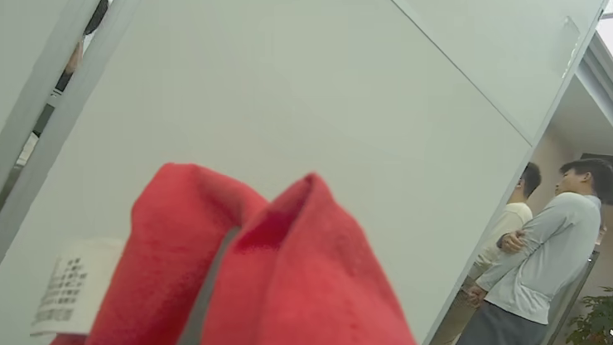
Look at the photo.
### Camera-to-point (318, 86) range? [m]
Looks like 0.827 meters.

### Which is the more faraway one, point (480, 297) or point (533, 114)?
Point (480, 297) lies farther out.

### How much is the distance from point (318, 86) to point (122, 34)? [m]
Just about 0.377 meters.

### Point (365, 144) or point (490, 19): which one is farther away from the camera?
Probably point (490, 19).

